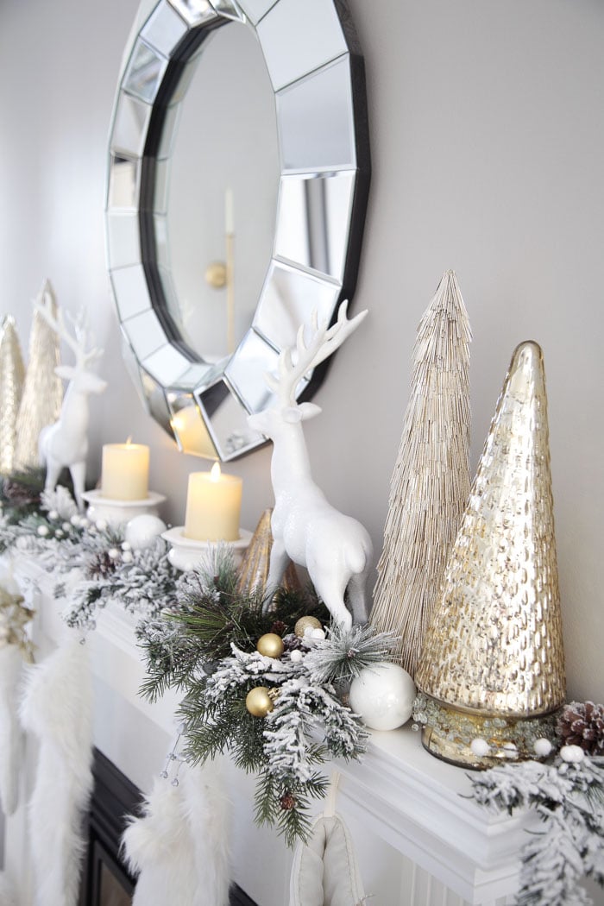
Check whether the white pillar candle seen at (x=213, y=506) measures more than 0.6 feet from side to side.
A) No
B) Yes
A) No
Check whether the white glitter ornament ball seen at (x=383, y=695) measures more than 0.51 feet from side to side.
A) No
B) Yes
A) No
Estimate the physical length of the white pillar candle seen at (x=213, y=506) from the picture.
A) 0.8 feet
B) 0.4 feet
B) 0.4 feet
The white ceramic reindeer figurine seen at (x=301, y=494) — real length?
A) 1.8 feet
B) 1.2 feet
B) 1.2 feet
